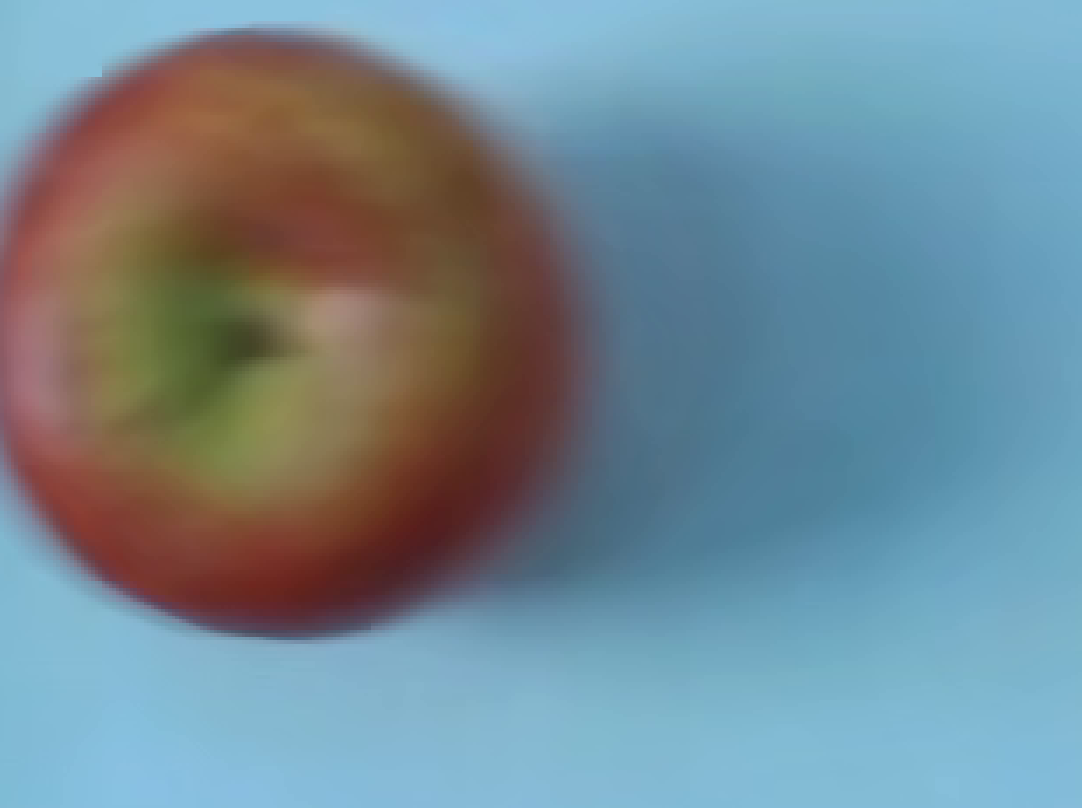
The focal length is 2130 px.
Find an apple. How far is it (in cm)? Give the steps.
Pixel: (281, 348)
Opposite edges: (278, 33), (278, 634)
Size in pixels = 634 - 33 = 601 px
True size ≈ 8.0 cm
Depth = focal length · true size / size in pixels = 2130 · 8.0 / 601 = 28.4 cm
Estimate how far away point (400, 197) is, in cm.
27.1
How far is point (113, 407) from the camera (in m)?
0.272
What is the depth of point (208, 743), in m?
0.341
